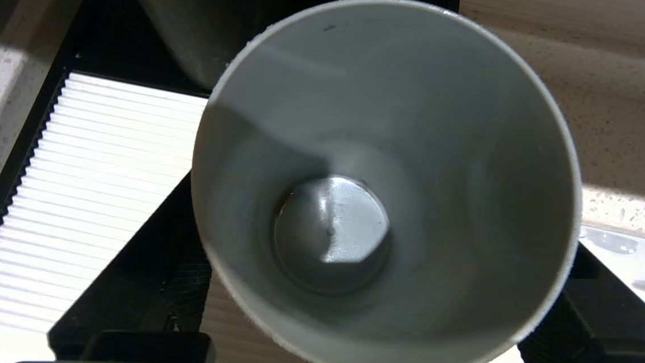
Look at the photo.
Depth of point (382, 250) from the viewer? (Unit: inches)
4.5 inches
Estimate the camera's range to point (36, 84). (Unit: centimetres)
22.5 centimetres
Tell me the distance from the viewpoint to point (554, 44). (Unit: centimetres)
25.3 centimetres
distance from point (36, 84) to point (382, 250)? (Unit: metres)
0.240 metres
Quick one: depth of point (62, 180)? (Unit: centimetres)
17.5 centimetres
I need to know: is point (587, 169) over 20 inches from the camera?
no
